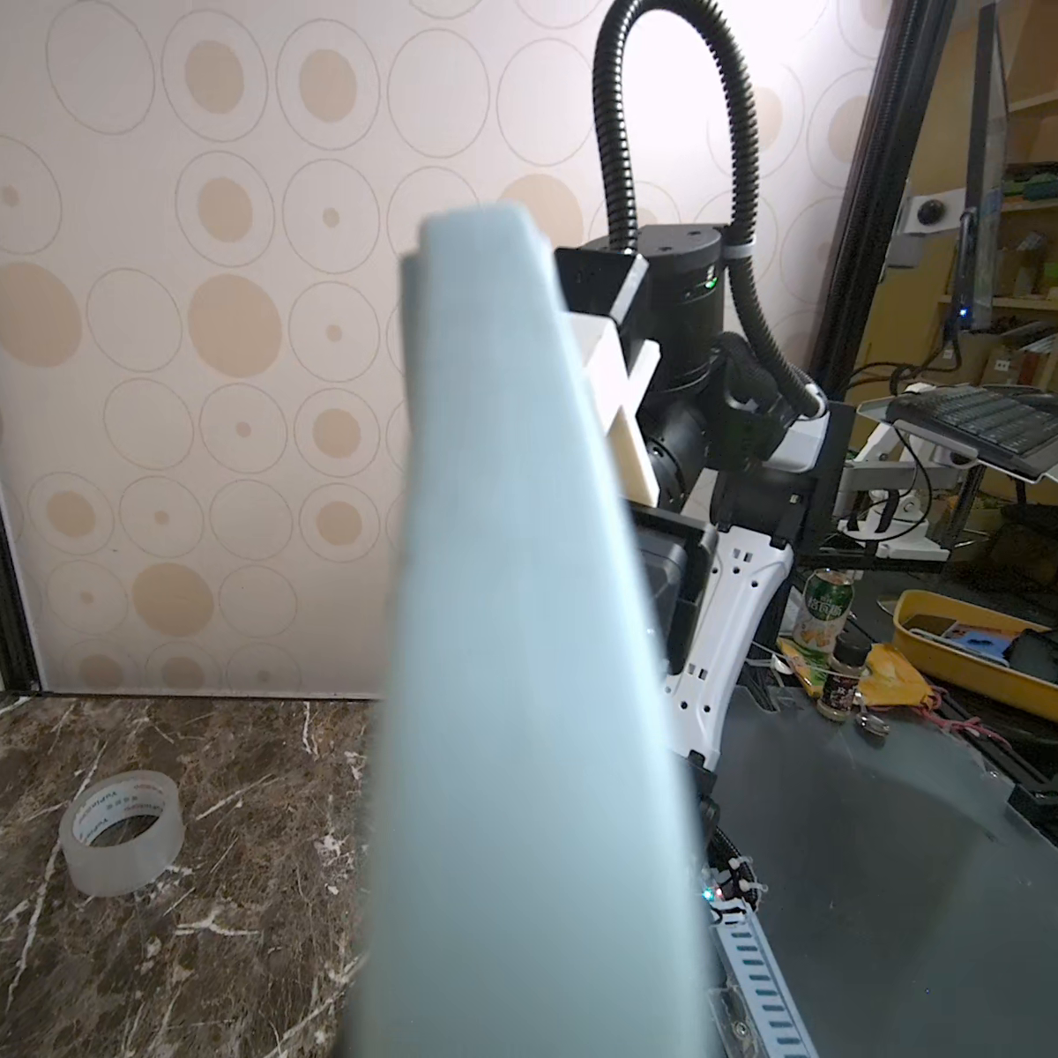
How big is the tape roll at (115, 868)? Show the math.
Actual span ~ 10.4 cm
Opposite edges: (107, 779), (140, 887)
Apparent span = sqrt((140 - 107)**2 + (887 - 779)**2) = 113 px
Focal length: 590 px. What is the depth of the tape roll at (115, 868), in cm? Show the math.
Distance from the camera = focal length * actual span / apparent span = 590 * 10.4 / 113 = 54.3 cm
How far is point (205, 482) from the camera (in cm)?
74.0
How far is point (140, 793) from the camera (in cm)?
58.8
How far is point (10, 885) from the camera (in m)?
0.526
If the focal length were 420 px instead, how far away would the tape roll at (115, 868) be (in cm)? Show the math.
Distance from the camera = focal length * actual span / apparent span = 420 * 10.4 / 113 = 38.7 cm
